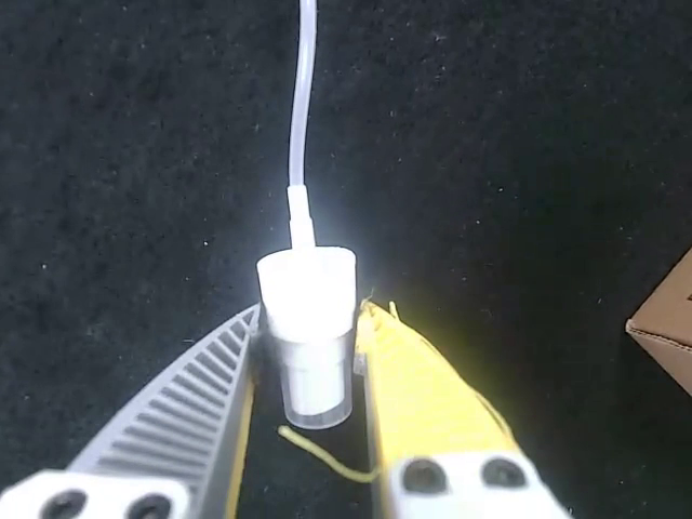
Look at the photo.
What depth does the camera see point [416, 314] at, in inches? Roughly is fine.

6 in

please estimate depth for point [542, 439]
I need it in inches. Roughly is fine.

6 in

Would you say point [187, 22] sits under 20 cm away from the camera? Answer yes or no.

yes

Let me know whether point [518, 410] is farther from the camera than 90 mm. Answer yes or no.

yes

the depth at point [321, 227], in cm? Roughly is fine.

15 cm

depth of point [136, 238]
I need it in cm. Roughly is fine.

15 cm

